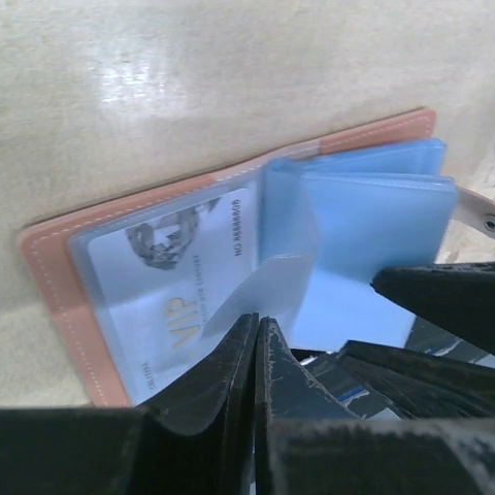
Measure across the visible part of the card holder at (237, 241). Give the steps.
True size ~ 19.0 cm
Edge pixels: (59, 330), (486, 199)
Size in the image = sqrt((486 - 59)**2 + (330 - 199)**2) = 447 px
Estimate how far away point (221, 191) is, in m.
0.148
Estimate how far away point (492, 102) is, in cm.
20.6
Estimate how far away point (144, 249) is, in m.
0.146
